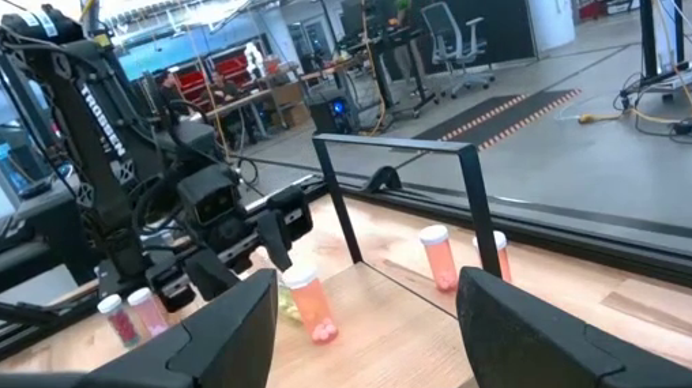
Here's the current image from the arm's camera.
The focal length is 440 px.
**Looking through the camera, which side of the white cap at (439, 234) does the small bottle at (312, 311) sit on, right or left?**
left

**For a loop over y counting down from height-1 in top-left-origin pixel coordinates, which is reached first, the small bottle at (312, 311) or the white cap at (439, 234)?**
the small bottle

**In the camera image, which way does the gripper travel when it goes straight from the white cap at (439, 234) over to the small bottle at (312, 311): right or left?**
left

